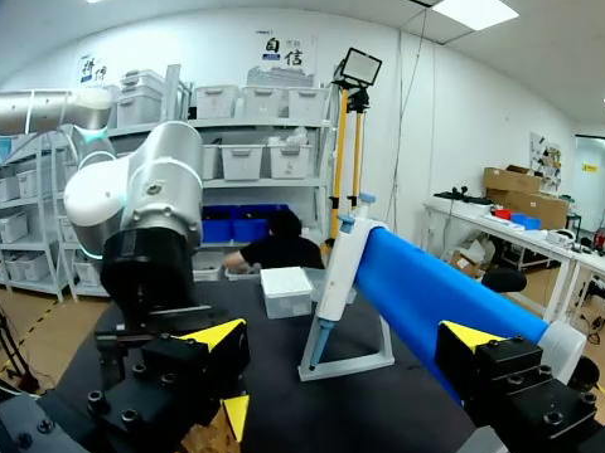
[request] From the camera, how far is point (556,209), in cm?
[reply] I'd estimate 203.3 centimetres.
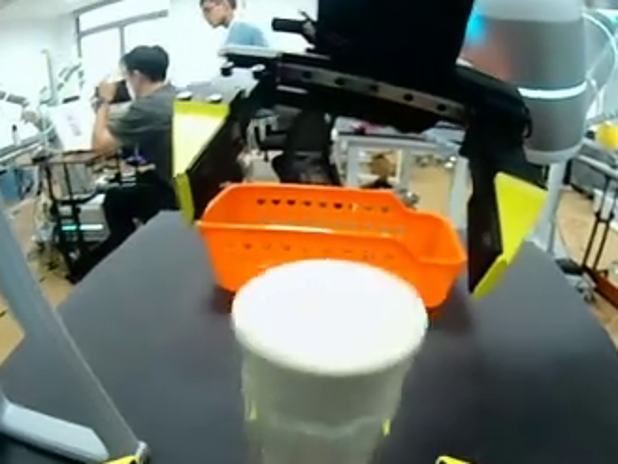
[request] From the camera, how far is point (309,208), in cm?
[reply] I'd estimate 54.7 centimetres.
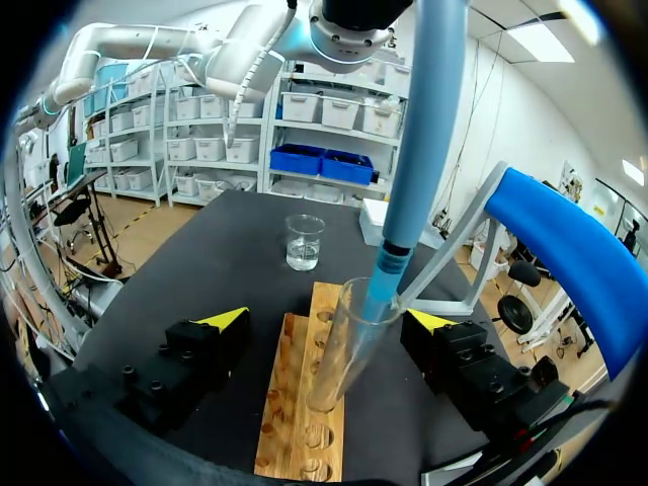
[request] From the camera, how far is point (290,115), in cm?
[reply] I'd estimate 146.0 centimetres.
